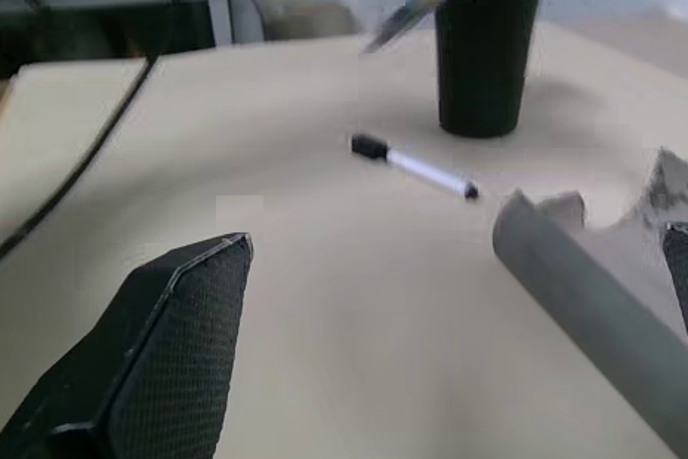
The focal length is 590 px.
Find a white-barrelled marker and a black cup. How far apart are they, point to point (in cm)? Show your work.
White-barrelled marker: at (367, 145), depth ~ 39.2 cm
Black cup: at (472, 59), depth ~ 39.0 cm
Offset in the image plane ~ 9.0 cm
Depth offset = 39.2 - 39.0 = 0.2 cm
Straight-line distance = sqrt(offset in the image plane**2 + depth offset**2) = sqrt(9.0**2 + 0.2**2) = 9.0 cm
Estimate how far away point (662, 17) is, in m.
0.77
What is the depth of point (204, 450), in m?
0.08
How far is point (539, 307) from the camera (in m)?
0.27
